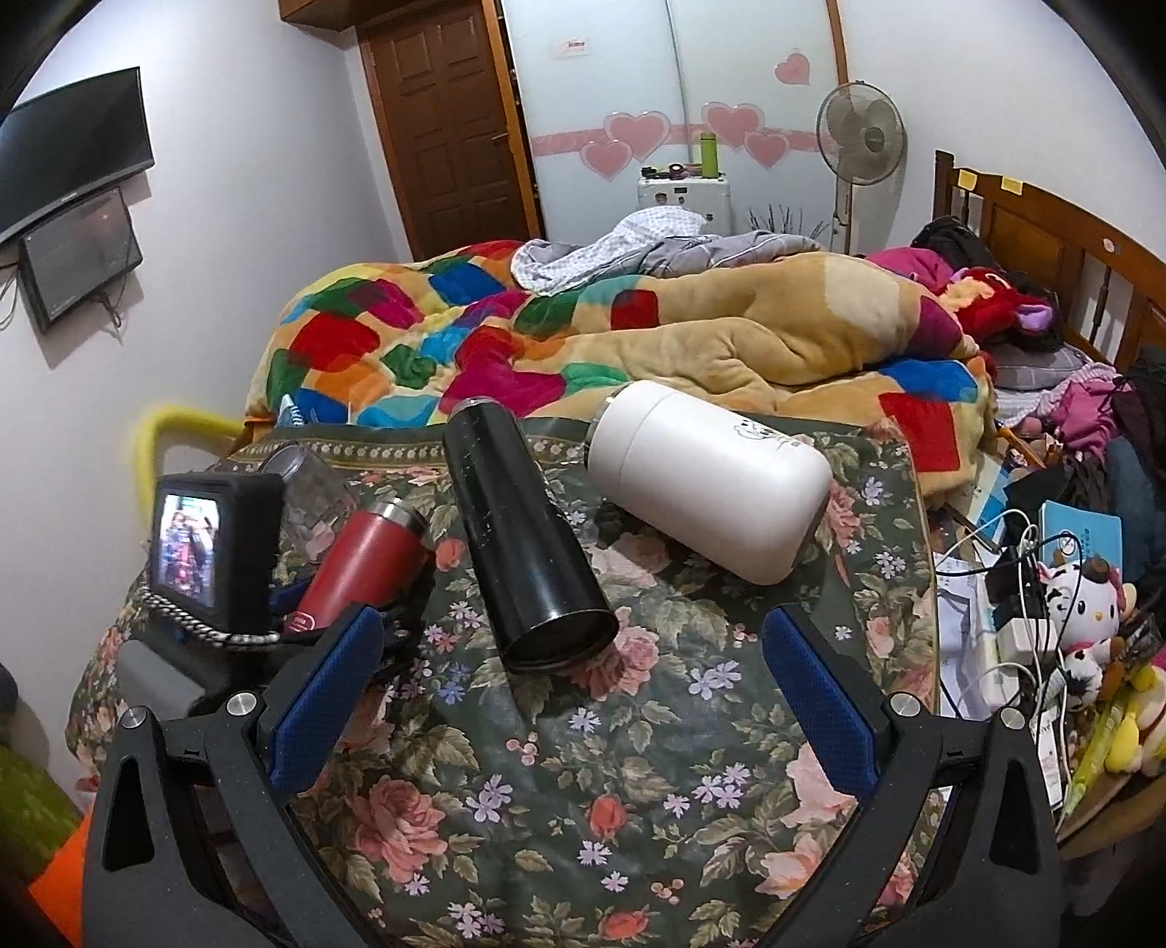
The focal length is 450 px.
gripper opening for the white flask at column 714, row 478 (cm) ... 8
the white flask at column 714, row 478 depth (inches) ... 8
